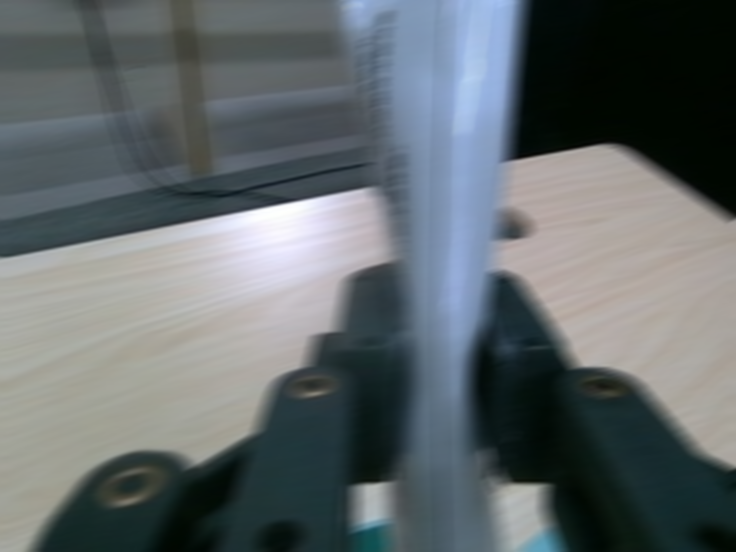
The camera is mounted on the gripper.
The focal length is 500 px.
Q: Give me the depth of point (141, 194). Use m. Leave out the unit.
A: 1.454
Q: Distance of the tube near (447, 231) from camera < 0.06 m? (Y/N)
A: N
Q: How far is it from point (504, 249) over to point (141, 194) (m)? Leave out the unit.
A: 1.307
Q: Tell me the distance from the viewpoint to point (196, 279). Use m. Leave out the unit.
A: 0.351
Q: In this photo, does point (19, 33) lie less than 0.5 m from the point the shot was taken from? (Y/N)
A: N
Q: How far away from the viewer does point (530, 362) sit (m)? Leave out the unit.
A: 0.076
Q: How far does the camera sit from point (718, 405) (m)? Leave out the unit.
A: 0.327
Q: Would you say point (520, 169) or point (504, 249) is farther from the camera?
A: point (520, 169)
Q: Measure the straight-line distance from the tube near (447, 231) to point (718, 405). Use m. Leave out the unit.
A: 0.346
